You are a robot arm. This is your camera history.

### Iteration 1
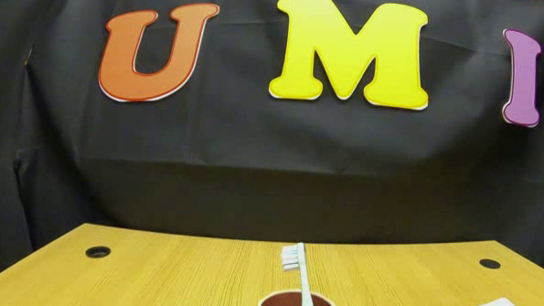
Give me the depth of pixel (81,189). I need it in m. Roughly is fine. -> around 0.61 m
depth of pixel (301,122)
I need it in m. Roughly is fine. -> around 0.58 m

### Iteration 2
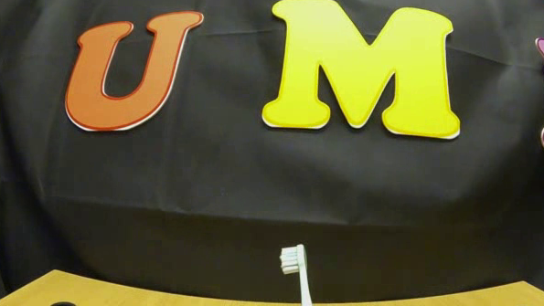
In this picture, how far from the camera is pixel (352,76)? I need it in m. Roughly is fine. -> around 0.46 m

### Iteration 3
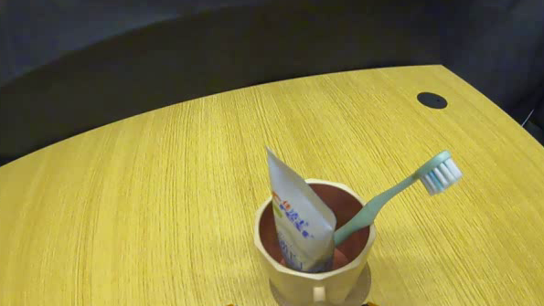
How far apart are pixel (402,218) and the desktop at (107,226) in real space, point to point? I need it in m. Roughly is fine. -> around 0.35 m
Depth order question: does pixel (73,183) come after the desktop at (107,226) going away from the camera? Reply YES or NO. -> YES
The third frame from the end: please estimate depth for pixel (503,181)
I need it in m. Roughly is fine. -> around 0.55 m
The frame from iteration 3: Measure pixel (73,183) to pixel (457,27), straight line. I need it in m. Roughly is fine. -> around 0.73 m
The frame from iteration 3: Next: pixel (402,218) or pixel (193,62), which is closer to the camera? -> pixel (402,218)
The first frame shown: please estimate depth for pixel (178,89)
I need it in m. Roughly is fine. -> around 0.59 m
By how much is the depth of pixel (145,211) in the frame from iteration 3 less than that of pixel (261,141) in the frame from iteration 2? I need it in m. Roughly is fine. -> 0.13 m
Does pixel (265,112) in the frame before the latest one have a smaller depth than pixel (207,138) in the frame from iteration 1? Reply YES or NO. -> YES
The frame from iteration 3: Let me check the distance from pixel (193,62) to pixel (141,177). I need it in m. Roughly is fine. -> around 0.21 m
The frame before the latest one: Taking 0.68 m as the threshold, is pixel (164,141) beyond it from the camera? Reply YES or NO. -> NO
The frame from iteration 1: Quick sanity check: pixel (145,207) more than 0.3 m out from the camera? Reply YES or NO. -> YES
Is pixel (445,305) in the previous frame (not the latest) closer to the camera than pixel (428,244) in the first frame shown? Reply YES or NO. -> YES
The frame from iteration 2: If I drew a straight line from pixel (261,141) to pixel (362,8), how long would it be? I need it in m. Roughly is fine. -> around 0.34 m
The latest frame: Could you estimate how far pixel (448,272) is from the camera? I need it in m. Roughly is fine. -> around 0.22 m
